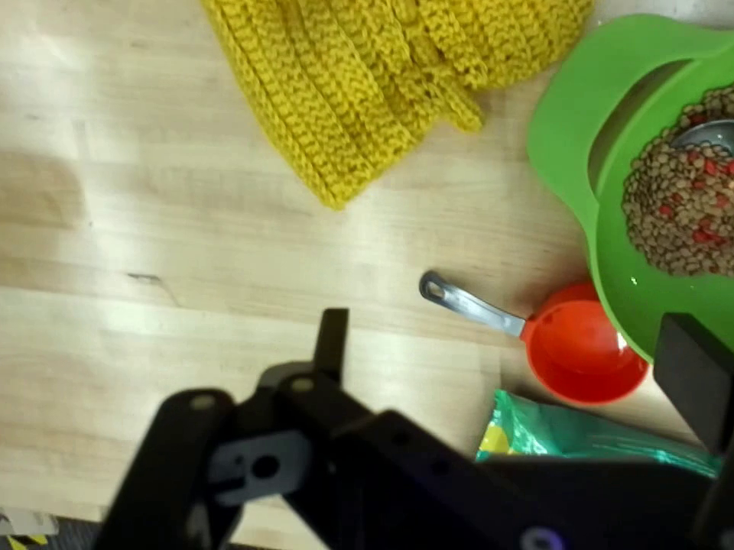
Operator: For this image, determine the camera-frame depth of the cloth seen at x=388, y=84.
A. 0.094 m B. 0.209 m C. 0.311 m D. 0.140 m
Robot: C.
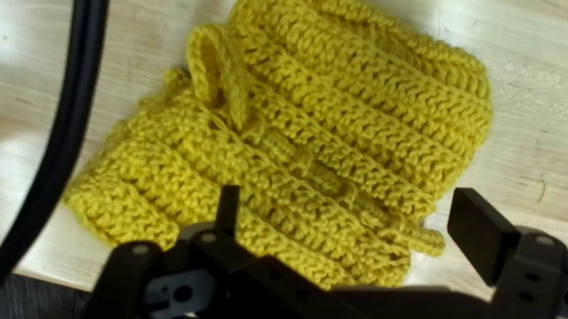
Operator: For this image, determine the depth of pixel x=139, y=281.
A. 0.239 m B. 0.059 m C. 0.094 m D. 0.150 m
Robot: C.
